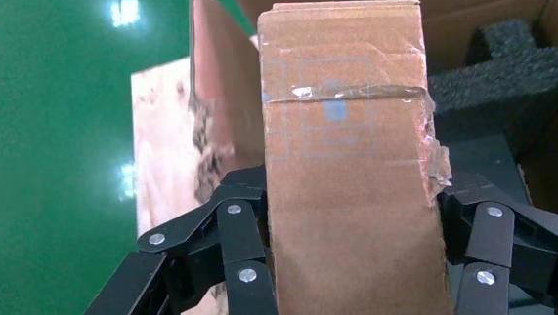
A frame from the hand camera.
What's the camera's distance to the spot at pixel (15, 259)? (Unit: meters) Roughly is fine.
Around 0.56 m.

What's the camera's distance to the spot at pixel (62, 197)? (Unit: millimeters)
Around 557 mm.

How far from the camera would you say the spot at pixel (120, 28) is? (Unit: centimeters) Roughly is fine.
Around 60 cm.

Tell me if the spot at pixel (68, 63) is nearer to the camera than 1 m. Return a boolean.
True

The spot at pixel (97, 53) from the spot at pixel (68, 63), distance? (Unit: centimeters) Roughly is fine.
Around 4 cm.

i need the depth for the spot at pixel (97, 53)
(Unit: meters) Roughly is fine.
Around 0.60 m.

